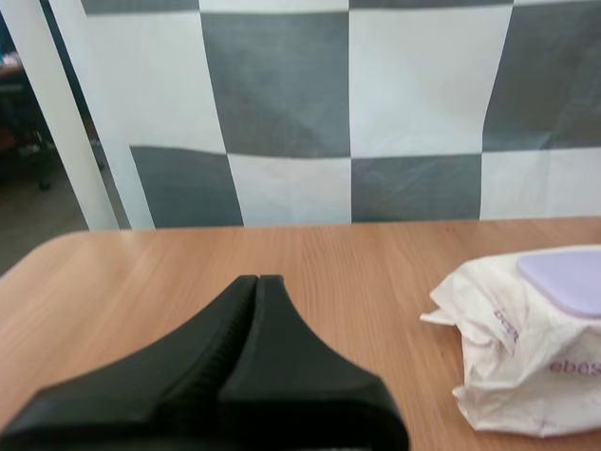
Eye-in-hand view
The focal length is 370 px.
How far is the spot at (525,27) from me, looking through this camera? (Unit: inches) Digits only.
13.9

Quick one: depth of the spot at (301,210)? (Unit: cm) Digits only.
47.5

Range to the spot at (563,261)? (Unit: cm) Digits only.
24.1

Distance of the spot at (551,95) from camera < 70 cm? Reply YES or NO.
YES

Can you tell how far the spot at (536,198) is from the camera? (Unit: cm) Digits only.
43.7

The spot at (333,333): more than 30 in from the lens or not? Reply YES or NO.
NO

